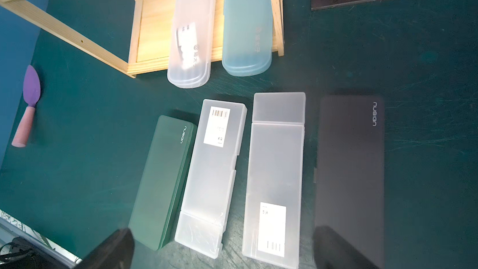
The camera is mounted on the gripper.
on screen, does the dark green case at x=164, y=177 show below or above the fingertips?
above
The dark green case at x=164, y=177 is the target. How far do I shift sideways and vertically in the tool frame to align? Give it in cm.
9.2 to the left; 11.6 down
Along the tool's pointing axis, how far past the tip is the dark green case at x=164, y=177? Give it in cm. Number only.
19.7
